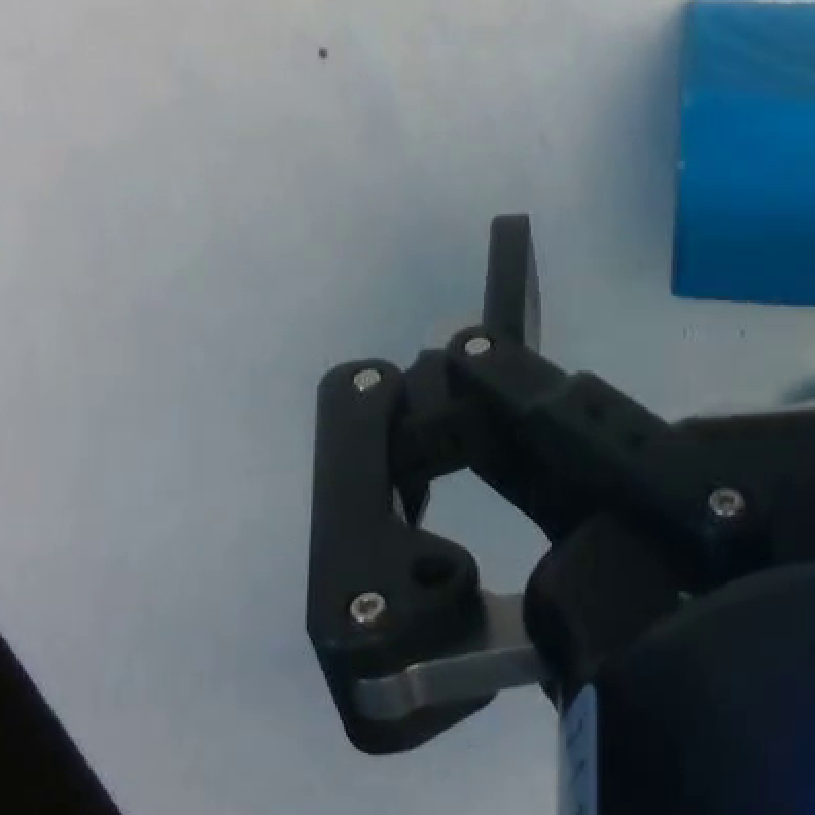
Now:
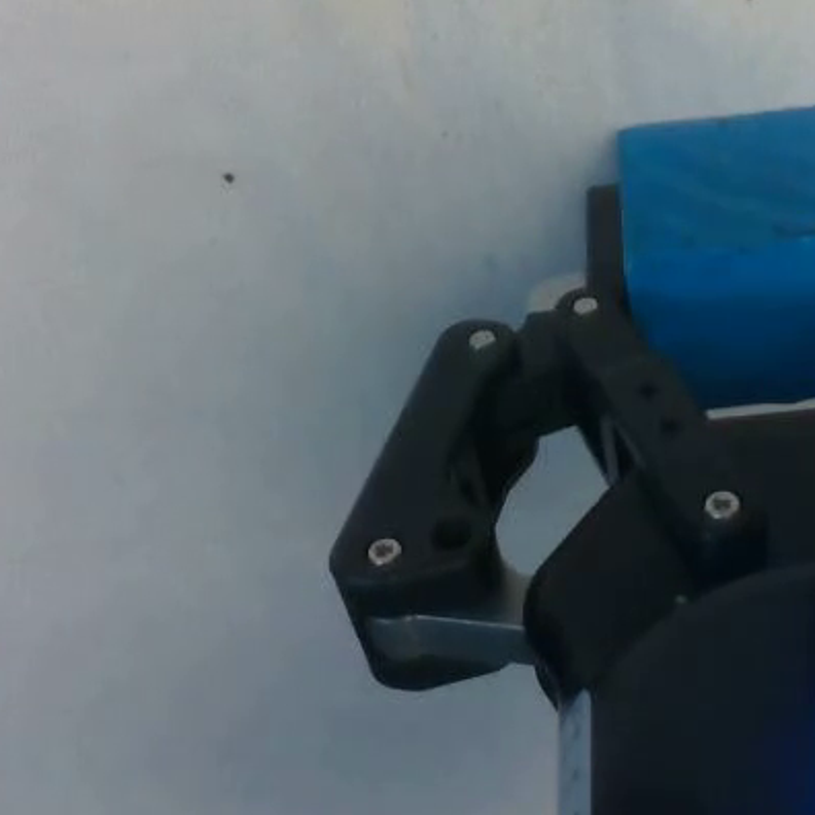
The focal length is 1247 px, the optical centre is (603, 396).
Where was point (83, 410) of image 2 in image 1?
[177, 273]
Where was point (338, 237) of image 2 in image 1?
[414, 114]
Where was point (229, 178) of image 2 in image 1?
[323, 53]
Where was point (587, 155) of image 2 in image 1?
[639, 41]
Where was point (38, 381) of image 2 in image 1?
[139, 244]
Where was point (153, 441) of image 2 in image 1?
[237, 306]
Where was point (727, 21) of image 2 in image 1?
out of view
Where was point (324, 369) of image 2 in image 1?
[394, 241]
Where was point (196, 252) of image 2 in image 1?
[288, 124]
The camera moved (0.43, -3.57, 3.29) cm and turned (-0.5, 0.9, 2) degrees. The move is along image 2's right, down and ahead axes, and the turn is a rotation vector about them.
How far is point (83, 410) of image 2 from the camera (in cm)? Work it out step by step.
In image 1: (177, 273)
Lens distortion: small
With the camera's turn undone = (177, 273) rotated by (0.5, -0.9, -2) degrees = (150, 277)
Shift in y = 277 - 410 = -133 px
Pixels from centre = 277 - 396 = -119 px
Depth = (focal length × move down - pixels from centre × move ahead) / shift = (1247 × (-3.57) - (-119) × 3.29) / (-133) = (-4451.79 - (-391.51)) / (-133) = -4060.28 / (-133) = 30.5 cm
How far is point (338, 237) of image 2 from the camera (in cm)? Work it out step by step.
In image 1: (414, 114)
Lens distortion: small
With the camera's turn undone = (414, 114) rotated by (0.5, -0.9, -2) degrees = (384, 109)
Shift in y = 109 - 237 = -128 px
Pixels from centre = 109 - 396 = -287 px
Depth = (focal length × move down - pixels from centre × move ahead) / shift = (1247 × (-3.57) - (-287) × 3.29) / (-128) = (-4451.79 - (-944.23)) / (-128) = -3507.56 / (-128) = 27.4 cm
